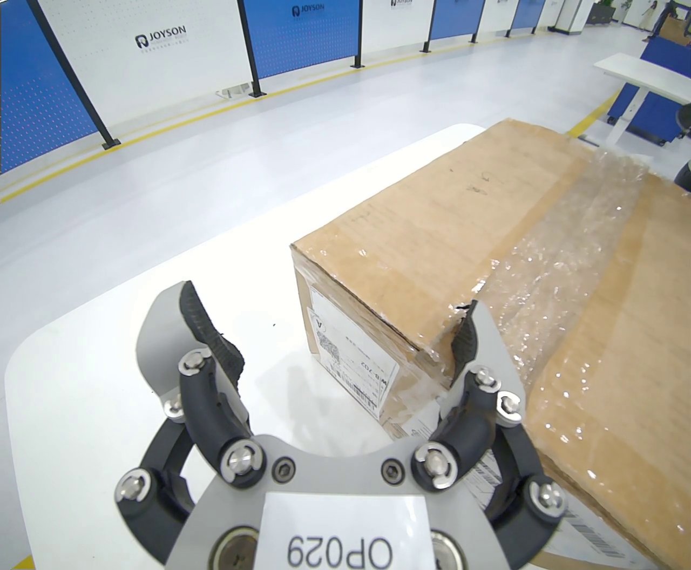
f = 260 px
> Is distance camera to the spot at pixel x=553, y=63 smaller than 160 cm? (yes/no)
No
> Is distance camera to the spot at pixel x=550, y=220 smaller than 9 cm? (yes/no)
No
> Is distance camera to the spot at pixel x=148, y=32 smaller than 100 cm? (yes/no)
No
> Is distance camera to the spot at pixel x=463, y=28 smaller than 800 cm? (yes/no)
Yes
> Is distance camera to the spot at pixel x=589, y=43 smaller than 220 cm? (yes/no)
No
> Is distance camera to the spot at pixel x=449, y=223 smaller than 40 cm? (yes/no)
Yes
